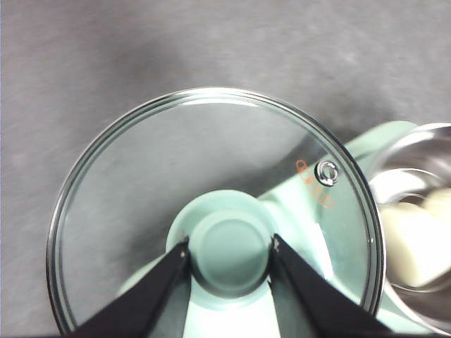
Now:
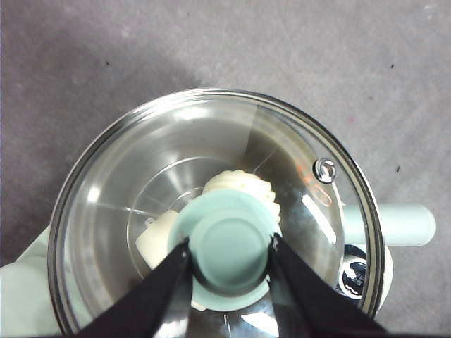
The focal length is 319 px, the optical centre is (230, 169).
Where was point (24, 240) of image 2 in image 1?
hidden
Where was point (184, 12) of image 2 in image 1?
[399, 55]
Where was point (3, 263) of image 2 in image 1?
hidden
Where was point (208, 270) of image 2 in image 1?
moved
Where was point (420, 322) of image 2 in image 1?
out of view
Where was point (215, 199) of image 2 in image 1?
moved
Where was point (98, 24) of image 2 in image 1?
[331, 45]
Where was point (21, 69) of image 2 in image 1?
[267, 62]
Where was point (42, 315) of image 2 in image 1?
hidden
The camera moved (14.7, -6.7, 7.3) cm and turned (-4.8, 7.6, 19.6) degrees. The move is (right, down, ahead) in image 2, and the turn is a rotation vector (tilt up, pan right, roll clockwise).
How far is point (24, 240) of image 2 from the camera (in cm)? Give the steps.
Match in image 1: hidden, so can't triangulate
Depth by eye ~ 29.2 cm
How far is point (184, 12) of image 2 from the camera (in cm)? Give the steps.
Match in image 1: (399, 55)
Lens distortion: small
Without the rotation = (399, 55) rotated by (4.8, -7.6, -19.6) degrees = (304, -12)
Disparity in x = 304 - 184 = 120 px
Pixels from centre = 304 - 230 = 74 px
Depth = (focal length * move right - pixels from centre * move ahead) / disparity = (319 * 14.7 - 74 * 7.3) / 120 = (4689.3 - 540.2) / 120 = 4149.1 / 120 = 34.6 cm
